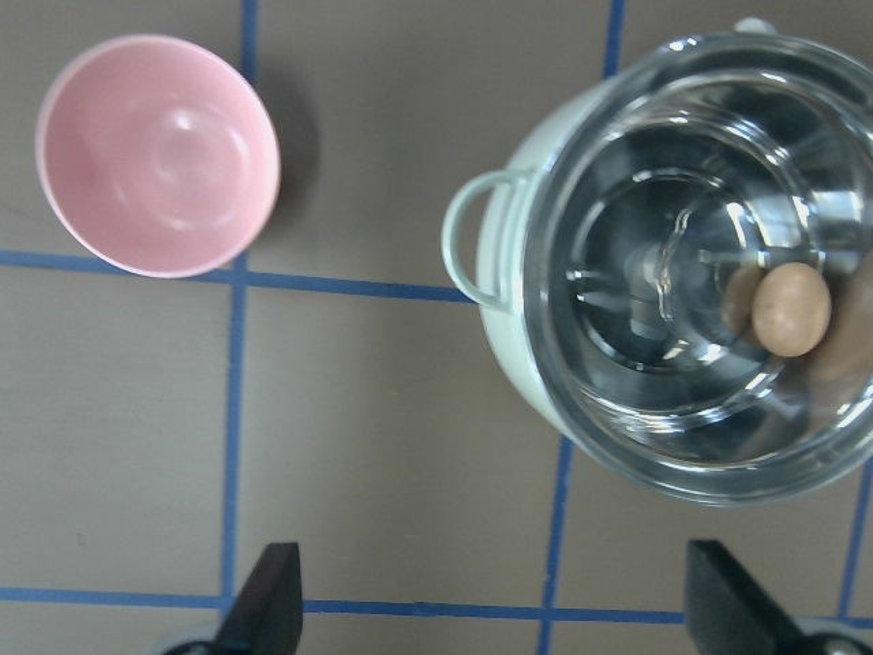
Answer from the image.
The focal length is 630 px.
Question: How far does the pink bowl at [158, 149] sit to either side of the jaws? Tell me briefly.
Answer: Probably 19.3 centimetres to the left.

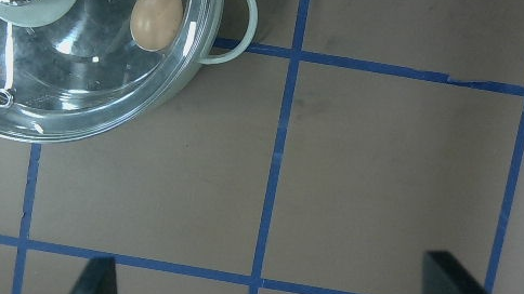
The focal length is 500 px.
Question: How far does the light-brown egg at [158, 12] sit to either side of the jaws? Tell me briefly.
Answer: Probably 7.1 centimetres to the left.

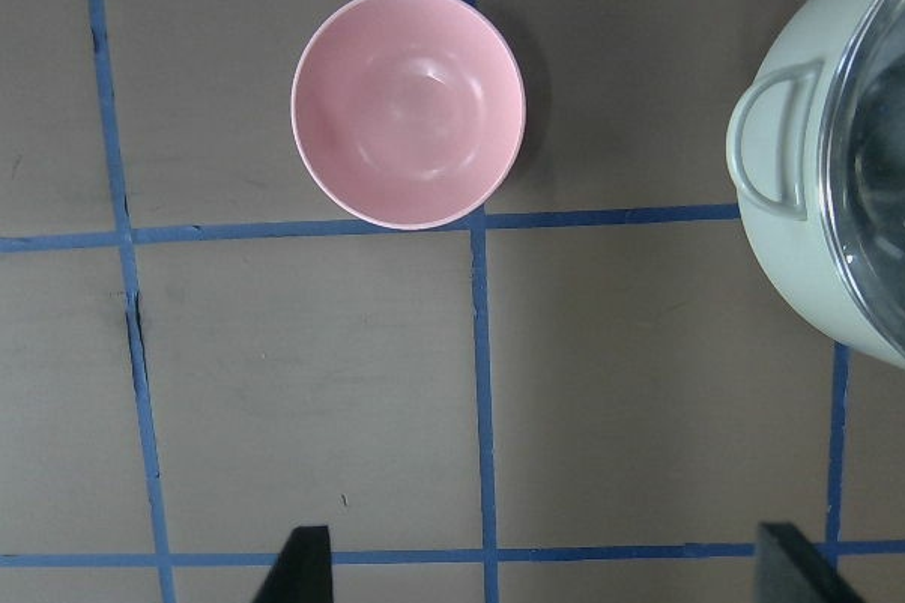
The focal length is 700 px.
Question: How far does the lid at [890, 152] sit to either side of the jaws? Tell me briefly.
Answer: Probably 22.7 centimetres to the right.

